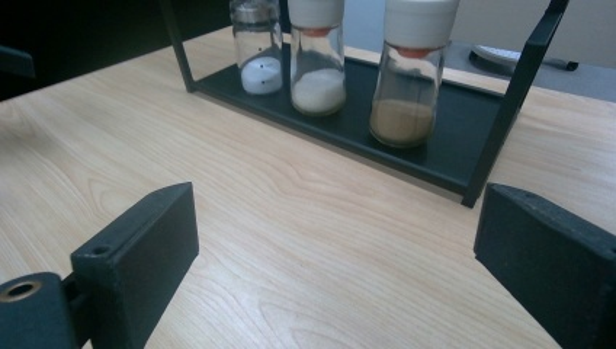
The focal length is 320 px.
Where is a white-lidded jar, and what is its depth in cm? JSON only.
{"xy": [420, 19], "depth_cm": 24.3}
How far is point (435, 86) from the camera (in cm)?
28.4
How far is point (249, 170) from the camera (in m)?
0.308
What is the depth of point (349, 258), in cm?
22.6
